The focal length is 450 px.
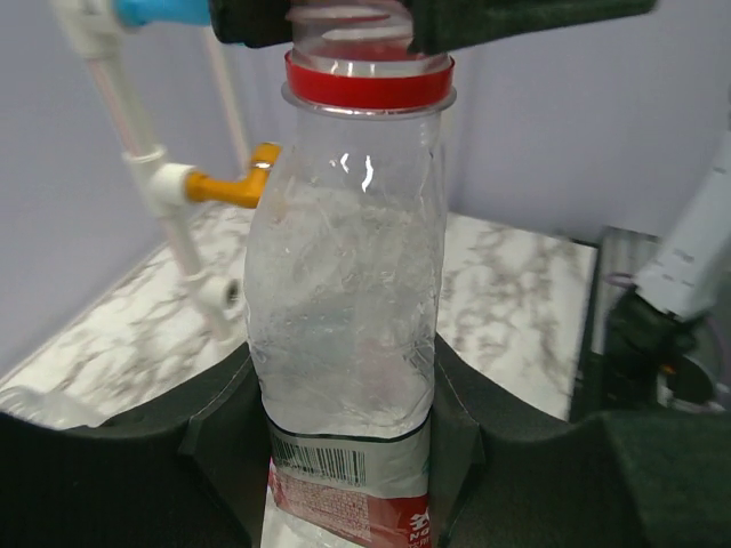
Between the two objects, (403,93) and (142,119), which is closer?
(403,93)

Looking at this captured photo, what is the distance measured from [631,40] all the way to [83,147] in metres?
0.79

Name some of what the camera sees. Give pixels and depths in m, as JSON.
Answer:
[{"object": "red label", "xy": [343, 509], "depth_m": 0.107}]

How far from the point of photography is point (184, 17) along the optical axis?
298 millimetres

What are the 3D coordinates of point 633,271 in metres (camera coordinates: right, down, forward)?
(0.436, -0.014, 0.733)

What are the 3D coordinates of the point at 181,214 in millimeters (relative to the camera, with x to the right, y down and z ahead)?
(-184, -64, 437)

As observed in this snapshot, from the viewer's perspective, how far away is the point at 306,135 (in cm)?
8.8

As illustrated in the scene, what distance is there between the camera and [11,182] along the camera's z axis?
569mm

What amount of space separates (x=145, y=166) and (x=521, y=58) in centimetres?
56.9

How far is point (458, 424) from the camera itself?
75 mm

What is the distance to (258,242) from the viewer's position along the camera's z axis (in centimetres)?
9.6

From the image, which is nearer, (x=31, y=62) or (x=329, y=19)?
(x=329, y=19)

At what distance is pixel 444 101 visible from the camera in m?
0.08

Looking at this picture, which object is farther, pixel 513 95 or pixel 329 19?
pixel 513 95

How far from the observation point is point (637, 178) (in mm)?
731

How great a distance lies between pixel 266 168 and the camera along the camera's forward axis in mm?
404

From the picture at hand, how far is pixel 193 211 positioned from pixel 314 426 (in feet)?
2.86

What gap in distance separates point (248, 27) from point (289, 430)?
0.08 m
